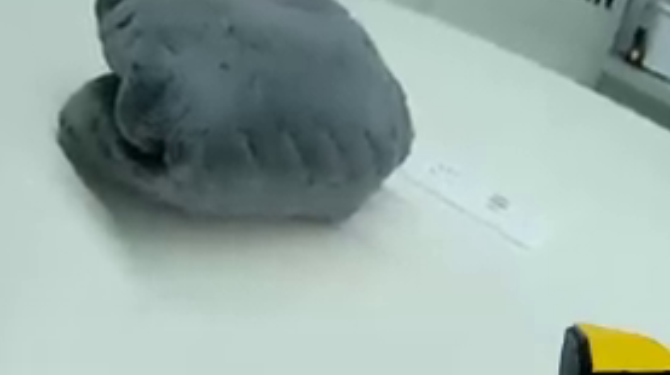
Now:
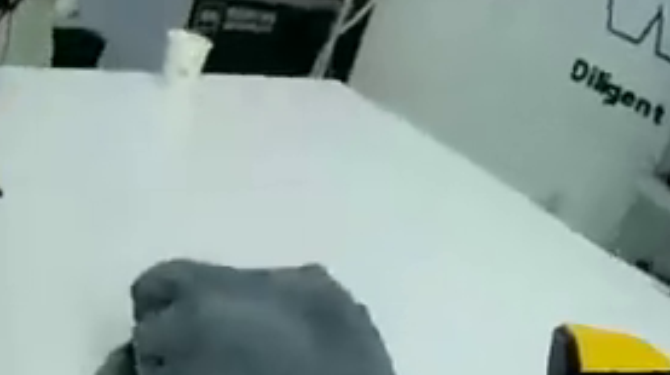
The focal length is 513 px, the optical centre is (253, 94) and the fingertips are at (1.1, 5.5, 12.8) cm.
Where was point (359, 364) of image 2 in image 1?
[354, 47]
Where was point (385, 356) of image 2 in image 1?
[381, 59]
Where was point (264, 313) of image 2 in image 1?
[247, 2]
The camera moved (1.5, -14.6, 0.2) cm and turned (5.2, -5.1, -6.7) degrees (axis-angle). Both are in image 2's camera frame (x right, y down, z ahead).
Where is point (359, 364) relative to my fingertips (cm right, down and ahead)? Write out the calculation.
Same point in image 1: (354, 47)
Lens distortion: too large to triangulate
Estimated depth ≈ 24.8 cm
Right of the camera ≈ 5.8 cm
Down from the camera ≈ 14.7 cm
From the fingertips = (right, down, depth) − fingertips = (5.8, 14.7, 24.8) − (1.1, 5.5, 12.8) = (4.7, 9.2, 12.0) cm
Between the fingers? no
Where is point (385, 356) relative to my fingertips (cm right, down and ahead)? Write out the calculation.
Same point in image 1: (381, 59)
Lens distortion: too large to triangulate
Estimated depth ≈ 26.9 cm
Right of the camera ≈ 7.9 cm
Down from the camera ≈ 15.6 cm
From the fingertips = (right, down, depth) − fingertips = (7.9, 15.6, 26.9) − (1.1, 5.5, 12.8) = (6.8, 10.1, 14.1) cm
Between the fingers? no
